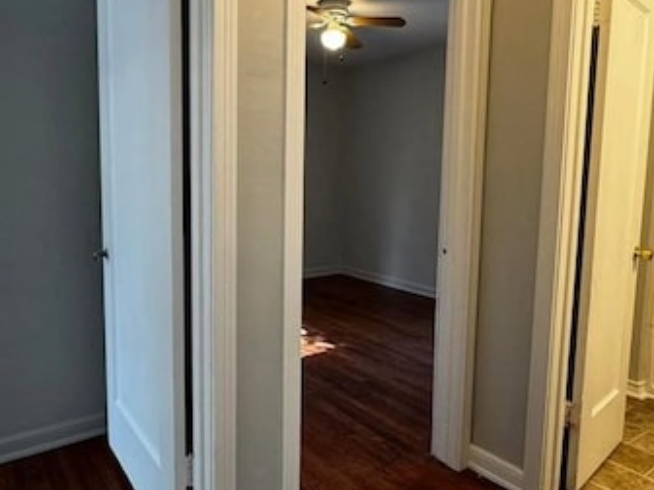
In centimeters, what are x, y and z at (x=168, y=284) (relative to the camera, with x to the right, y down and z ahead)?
(-47, 11, 152)

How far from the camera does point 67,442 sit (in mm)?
2305

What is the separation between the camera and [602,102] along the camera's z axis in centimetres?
188

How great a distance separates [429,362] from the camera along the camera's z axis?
11.6 feet

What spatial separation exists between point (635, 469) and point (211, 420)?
6.19 ft

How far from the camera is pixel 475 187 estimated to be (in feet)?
6.86

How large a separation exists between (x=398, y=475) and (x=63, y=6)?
2.39 meters

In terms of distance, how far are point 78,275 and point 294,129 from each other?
4.54ft

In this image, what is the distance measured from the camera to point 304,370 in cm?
330

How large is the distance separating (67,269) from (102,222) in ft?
0.87

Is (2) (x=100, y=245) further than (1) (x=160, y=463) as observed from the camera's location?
Yes

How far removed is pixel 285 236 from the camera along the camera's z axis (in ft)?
5.06

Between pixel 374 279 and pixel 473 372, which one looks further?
pixel 374 279

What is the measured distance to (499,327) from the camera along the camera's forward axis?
2126 mm

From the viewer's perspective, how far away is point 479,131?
207 centimetres

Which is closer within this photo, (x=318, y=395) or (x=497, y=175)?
(x=497, y=175)

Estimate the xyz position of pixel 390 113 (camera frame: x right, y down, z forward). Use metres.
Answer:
(0.67, -1.45, 5.73)

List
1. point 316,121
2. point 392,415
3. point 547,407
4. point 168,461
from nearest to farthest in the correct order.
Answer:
point 168,461 → point 547,407 → point 392,415 → point 316,121

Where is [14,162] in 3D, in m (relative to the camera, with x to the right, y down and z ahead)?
(-1.30, -0.35, 2.07)

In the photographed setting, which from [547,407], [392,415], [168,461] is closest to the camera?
[168,461]

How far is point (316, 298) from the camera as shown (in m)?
5.23

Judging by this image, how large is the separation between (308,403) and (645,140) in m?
2.01

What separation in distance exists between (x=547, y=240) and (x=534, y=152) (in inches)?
12.6
